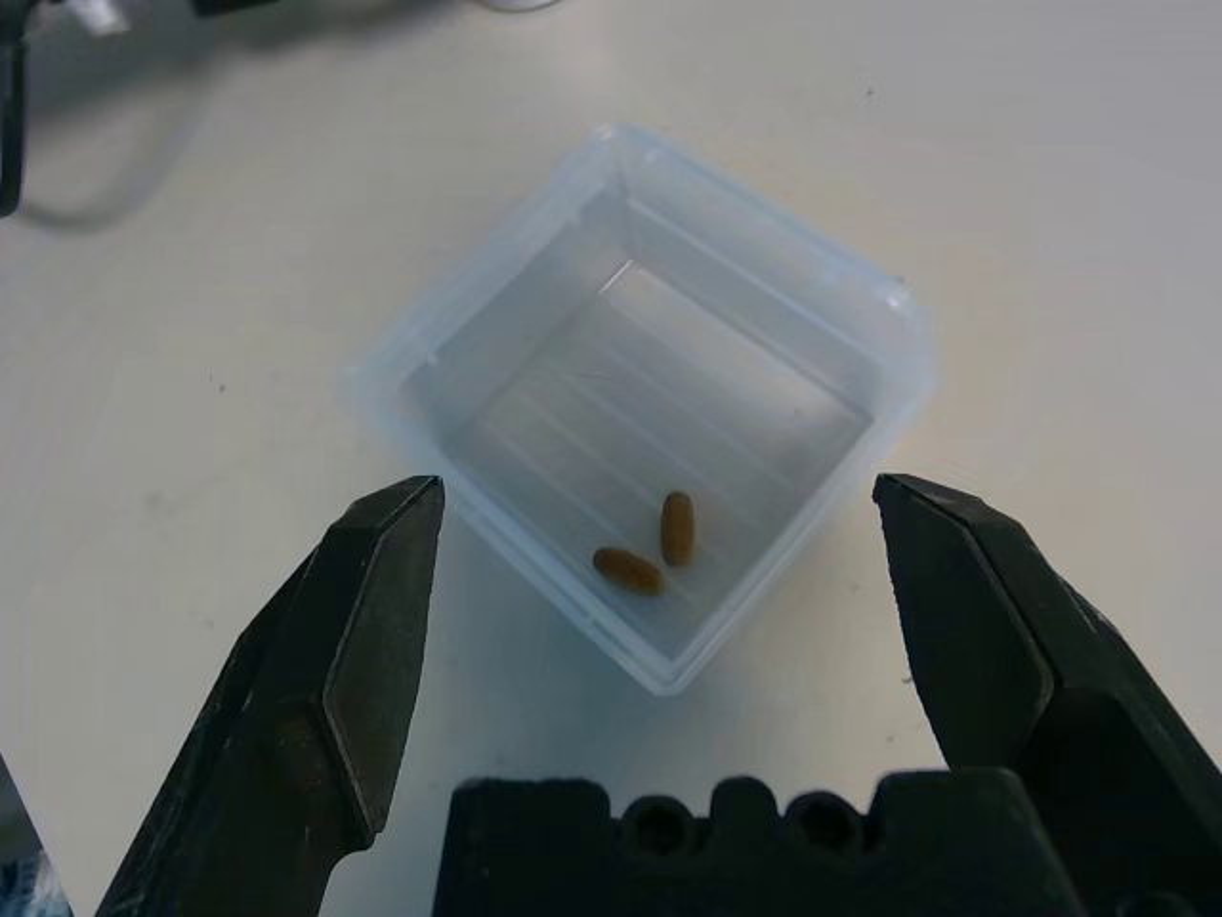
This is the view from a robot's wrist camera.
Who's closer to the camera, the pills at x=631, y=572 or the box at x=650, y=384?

Pretty sure it's the pills.

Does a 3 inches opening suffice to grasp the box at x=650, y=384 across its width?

No.

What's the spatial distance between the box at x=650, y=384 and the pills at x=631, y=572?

I get 2.2 inches.

